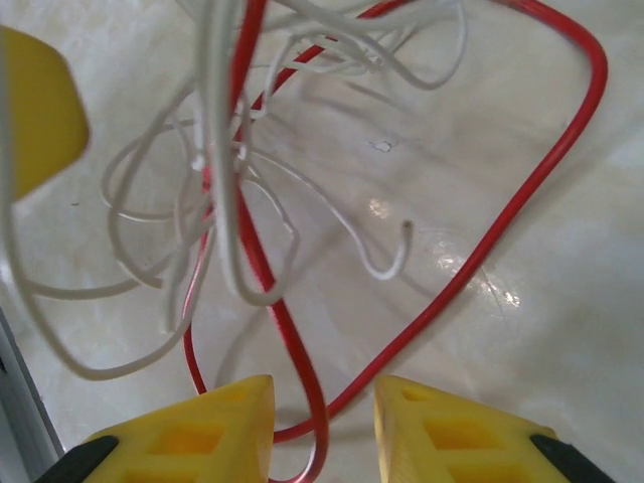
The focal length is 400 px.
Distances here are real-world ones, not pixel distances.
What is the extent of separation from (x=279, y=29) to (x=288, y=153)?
52mm

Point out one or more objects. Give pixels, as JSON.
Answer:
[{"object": "red cable", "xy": [448, 293]}]

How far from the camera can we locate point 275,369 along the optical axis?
0.407 feet

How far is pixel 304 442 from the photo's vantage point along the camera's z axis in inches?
4.51

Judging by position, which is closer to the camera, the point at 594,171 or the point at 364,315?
the point at 594,171

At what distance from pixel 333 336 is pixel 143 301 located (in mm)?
87

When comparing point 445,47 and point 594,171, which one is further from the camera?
point 445,47

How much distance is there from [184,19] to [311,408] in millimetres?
176

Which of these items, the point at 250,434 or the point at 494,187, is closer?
the point at 250,434

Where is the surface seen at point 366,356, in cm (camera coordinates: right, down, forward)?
(1.2, 3.1, 11.0)

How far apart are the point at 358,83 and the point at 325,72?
1.4cm

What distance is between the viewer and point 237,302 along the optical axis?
136mm

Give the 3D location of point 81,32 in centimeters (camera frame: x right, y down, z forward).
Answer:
(-14.0, -12.4, 22.7)

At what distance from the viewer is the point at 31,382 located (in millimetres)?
188

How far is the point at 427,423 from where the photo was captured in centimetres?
7.0

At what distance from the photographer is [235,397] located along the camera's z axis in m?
0.079

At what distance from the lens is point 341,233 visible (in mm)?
121

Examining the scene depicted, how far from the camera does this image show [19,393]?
0.191 meters
